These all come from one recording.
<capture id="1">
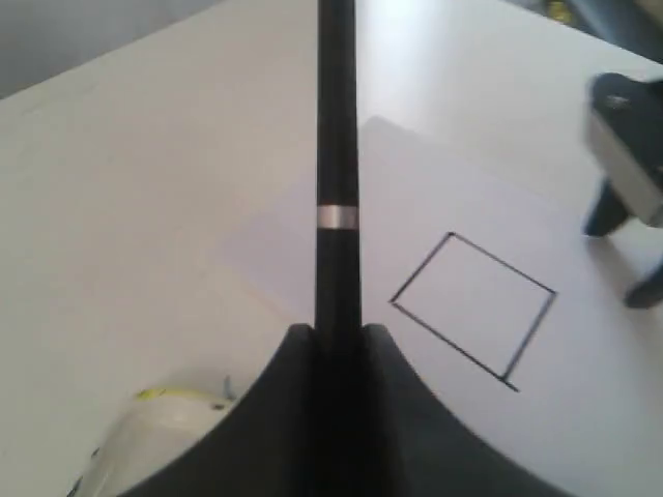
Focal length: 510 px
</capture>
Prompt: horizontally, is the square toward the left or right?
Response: Right.

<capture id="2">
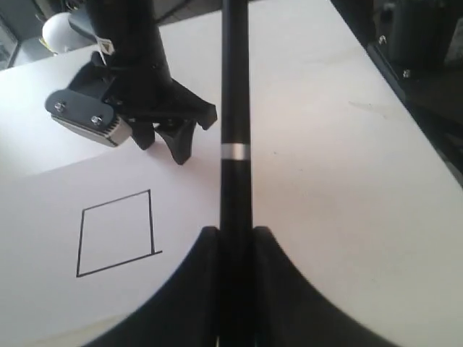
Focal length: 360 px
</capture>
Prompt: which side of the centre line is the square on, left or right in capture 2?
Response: Left.

